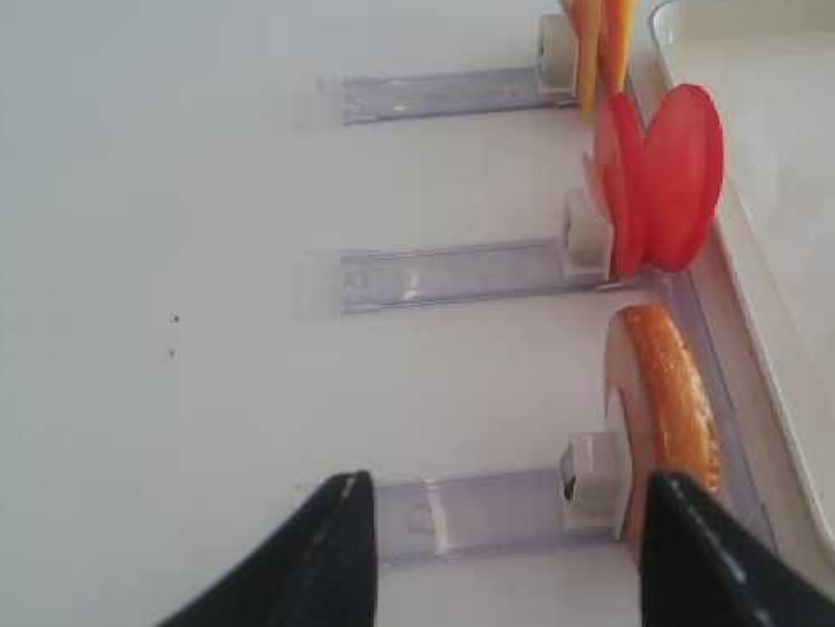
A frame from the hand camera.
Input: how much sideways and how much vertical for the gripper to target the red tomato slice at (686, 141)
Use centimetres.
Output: 8 centimetres right; 1 centimetre up
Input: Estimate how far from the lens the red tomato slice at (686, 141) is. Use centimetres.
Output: About 35 centimetres
